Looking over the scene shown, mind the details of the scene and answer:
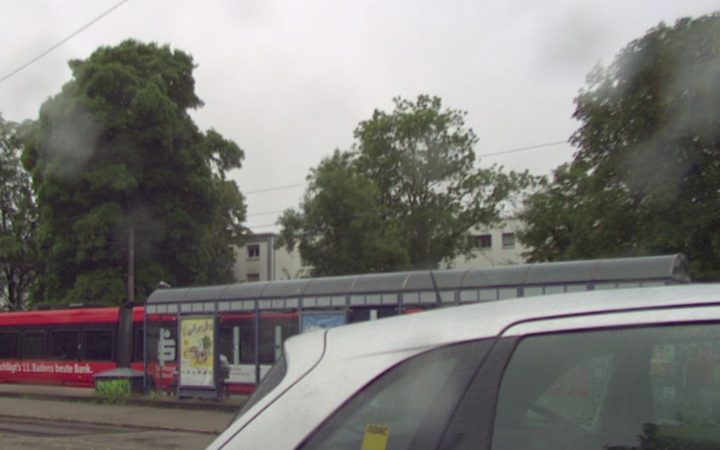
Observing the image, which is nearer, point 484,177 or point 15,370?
point 15,370

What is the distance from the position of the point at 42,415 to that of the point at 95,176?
25297 mm

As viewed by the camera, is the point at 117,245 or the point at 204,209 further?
the point at 204,209

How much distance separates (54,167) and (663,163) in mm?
31744

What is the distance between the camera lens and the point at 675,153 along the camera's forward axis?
4431cm

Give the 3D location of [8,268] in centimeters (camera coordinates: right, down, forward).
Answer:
(-2396, 269, 5450)

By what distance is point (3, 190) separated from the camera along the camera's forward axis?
5307 centimetres

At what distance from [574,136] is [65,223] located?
3040cm

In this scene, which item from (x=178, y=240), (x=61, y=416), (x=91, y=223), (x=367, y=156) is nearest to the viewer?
(x=61, y=416)

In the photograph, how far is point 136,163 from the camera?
45.1m

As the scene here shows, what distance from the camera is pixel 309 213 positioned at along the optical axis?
5337 cm

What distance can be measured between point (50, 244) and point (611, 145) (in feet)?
106

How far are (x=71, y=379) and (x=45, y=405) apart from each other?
932cm

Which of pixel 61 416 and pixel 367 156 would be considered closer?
pixel 61 416

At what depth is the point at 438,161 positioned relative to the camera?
6810cm

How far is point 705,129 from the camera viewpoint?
156 feet

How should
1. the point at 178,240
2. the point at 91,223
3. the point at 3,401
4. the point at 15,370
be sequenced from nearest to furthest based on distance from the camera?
1. the point at 3,401
2. the point at 15,370
3. the point at 91,223
4. the point at 178,240

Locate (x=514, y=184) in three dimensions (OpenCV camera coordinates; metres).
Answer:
(11.96, -2.97, 71.36)

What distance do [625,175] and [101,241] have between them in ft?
91.9

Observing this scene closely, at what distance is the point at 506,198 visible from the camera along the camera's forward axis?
70.0 meters

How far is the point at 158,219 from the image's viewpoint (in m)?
49.1

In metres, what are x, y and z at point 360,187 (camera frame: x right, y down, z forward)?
(-0.09, -2.21, 53.41)

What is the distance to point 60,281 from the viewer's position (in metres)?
46.9
